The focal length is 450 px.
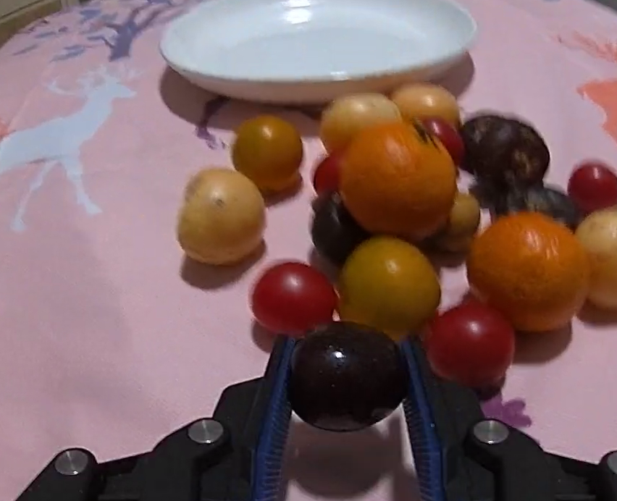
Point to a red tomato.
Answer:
(293, 297)

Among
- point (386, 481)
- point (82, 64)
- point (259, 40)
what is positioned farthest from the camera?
point (82, 64)

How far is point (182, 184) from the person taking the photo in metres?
0.239

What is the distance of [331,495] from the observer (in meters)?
0.121

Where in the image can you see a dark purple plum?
[345, 376]

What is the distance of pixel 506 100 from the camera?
28.5 cm

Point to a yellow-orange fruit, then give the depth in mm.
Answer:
(389, 284), 142 mm

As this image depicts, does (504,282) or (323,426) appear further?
(504,282)

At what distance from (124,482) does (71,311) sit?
0.134 metres

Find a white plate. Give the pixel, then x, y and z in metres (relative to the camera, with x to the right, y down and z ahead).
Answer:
[317, 40], at (0.005, -0.182, 0.358)

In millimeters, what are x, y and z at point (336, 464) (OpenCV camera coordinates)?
(8, 67, 129)

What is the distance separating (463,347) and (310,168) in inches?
5.55

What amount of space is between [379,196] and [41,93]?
366 mm

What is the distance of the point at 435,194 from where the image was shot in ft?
0.497

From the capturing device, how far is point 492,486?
0.202ft

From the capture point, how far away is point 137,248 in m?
0.205

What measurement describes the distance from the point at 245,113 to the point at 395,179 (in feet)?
0.561

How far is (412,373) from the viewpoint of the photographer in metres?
0.094

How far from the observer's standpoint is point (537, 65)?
32.6 cm

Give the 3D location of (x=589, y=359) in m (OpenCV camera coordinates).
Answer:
(0.107, 0.043, 0.143)
